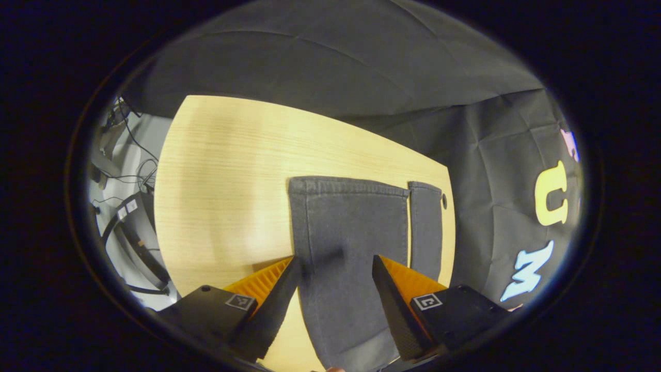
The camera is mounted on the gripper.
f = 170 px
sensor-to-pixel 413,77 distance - 0.451 meters
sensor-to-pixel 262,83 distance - 0.341 meters
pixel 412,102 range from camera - 0.511 meters
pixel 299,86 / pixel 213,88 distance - 0.275 meters
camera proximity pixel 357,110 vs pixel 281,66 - pixel 281,66
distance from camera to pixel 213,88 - 0.306 meters
